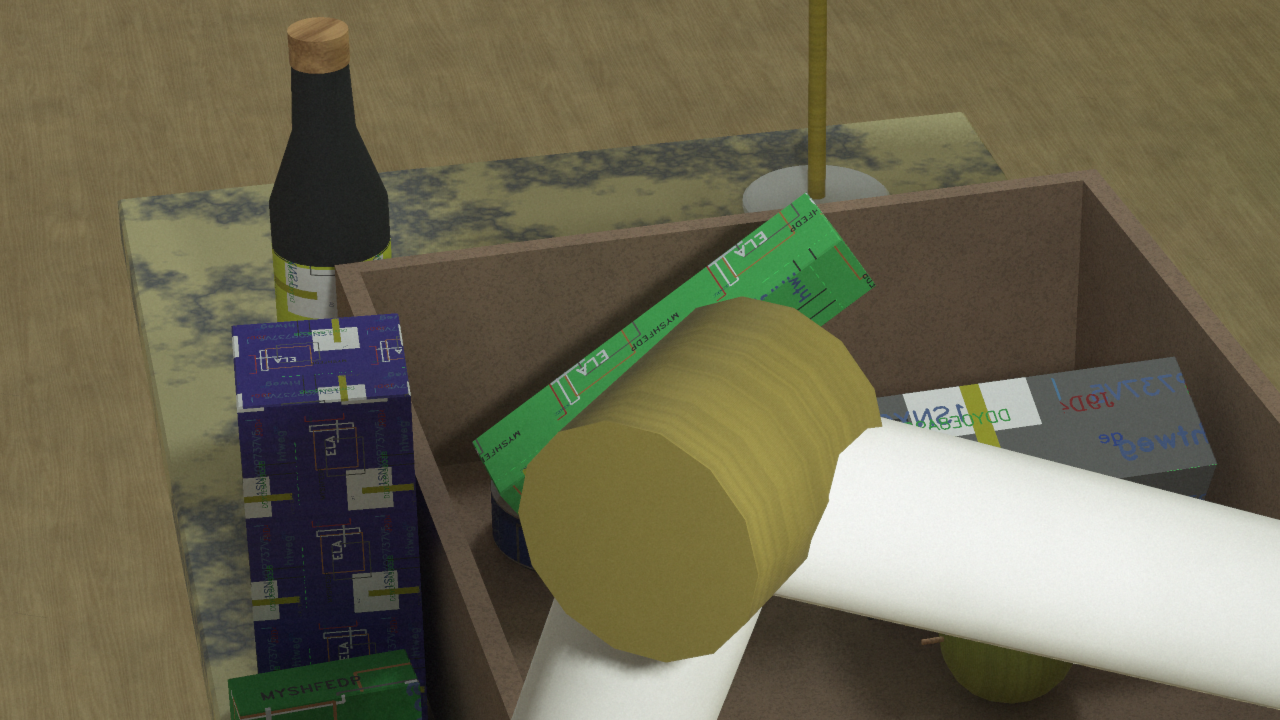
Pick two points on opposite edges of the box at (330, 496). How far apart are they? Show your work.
Physical span ≈ 15.0 cm
Endpoints: (317, 319), (342, 658)
Span in pixels = sqrt((342 - 317)^2 + (658 - 319)^2) = 340 px
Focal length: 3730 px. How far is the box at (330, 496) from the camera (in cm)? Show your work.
Depth = focal length * physical span / span in pixels = 3730 * 15.0 / 340 = 164.6 cm
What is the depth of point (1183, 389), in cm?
175.9
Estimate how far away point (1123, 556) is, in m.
1.140
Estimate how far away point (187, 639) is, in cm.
314.5
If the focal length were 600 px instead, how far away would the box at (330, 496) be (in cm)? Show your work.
Depth = focal length * physical span / span in pixels = 600 * 15.0 / 340 = 26.5 cm
